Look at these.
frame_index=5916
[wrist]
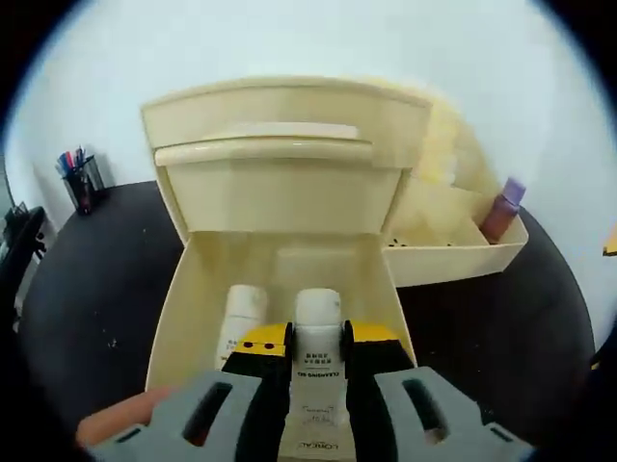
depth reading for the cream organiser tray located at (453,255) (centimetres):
14.0
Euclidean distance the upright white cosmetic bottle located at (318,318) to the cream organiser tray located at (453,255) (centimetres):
12.5
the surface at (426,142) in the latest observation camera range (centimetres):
18.4
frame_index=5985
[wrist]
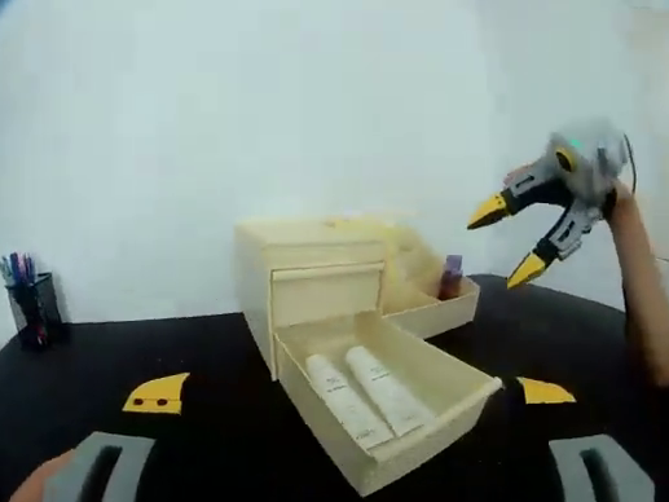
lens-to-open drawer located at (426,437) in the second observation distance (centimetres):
12.8
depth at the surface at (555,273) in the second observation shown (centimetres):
58.1
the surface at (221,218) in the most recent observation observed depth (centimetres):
40.9
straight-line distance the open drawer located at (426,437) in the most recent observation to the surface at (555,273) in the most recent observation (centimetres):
72.5
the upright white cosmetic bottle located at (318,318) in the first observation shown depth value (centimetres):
9.6
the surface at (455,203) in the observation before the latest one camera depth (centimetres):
18.2
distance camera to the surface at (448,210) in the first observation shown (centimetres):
18.7
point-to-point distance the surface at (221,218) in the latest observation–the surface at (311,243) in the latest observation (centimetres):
22.3
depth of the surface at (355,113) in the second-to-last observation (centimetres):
7.2
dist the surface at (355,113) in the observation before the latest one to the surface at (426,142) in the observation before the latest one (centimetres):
16.3
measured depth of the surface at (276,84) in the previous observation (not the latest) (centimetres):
6.3
